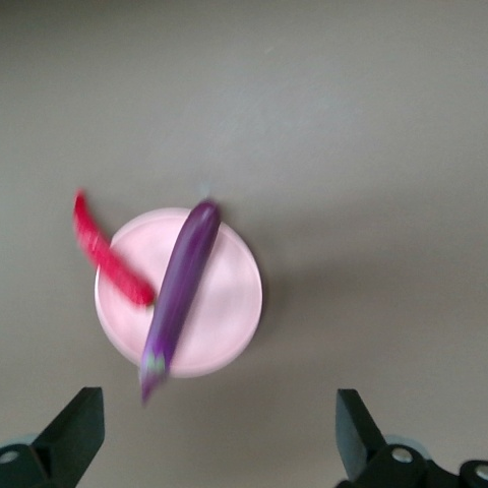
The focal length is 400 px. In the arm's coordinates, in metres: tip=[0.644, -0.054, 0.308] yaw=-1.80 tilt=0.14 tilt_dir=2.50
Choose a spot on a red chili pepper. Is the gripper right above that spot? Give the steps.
Red chili pepper: at (93, 243)
Where the gripper would land: (252, 243)
Offset right in the picture ≈ -0.189 m
Offset up in the picture ≈ 0.005 m
Picture right, in the arm's axes = (cos(yaw), sin(yaw)) = (cos(-1.80), sin(-1.80)) = (-0.227, -0.974)
Picture up, in the arm's axes = (-sin(yaw), cos(yaw)) = (0.974, -0.227)
Move = offset right × picture right + offset up × picture up = -0.189 × (-0.227, -0.974) + 0.005 × (0.974, -0.227) = (0.048, 0.183) m
New position = tip + move = (0.644, -0.054) + (0.048, 0.183) = (0.692, 0.129) m
Length of the move = √(0.048² + 0.183²) = 0.189 m
Lined up (within 0.02 m)? 0.189 ≥ 0.02, so no
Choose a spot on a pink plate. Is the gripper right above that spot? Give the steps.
Pink plate: at (221, 324)
Where the gripper would land: (252, 243)
Offset right in the picture ≈ -0.040 m
Offset up in the picture ≈ -0.102 m
Picture right, in the arm's axes = (cos(yaw), sin(yaw)) = (cos(-1.80), sin(-1.80)) = (-0.227, -0.974)
Picture up, in the arm's axes = (-sin(yaw), cos(yaw)) = (0.974, -0.227)
Move = offset right × picture right + offset up × picture up = -0.040 × (-0.227, -0.974) + (-0.102) × (0.974, -0.227) = (-0.090, 0.062) m
New position = tip + move = (0.644, -0.054) + (-0.090, 0.062) = (0.554, 0.008) m
Length of the move = √((-0.090)² + 0.062²) = 0.109 m
Lined up (within 0.02 m)? 0.109 ≥ 0.02, so no
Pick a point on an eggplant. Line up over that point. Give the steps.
Eggplant: at (196, 238)
Where the gripper would land: (252, 243)
Offset right in the picture ≈ -0.058 m
Offset up in the picture ≈ 0.016 m
Picture right, in the arm's axes = (cos(yaw), sin(yaw)) = (cos(-1.80), sin(-1.80)) = (-0.227, -0.974)
Picture up, in the arm's axes = (-sin(yaw), cos(yaw)) = (0.974, -0.227)
Move = offset right × picture right + offset up × picture up = -0.058 × (-0.227, -0.974) + 0.016 × (0.974, -0.227) = (0.029, 0.053) m
New position = tip + move = (0.644, -0.054) + (0.029, 0.053) = (0.673, -0.001) m
Length of the move = √(0.029² + 0.053²) = 0.060 m
Lined up already (within 0.02 m)? 0.060 ≥ 0.02, so no
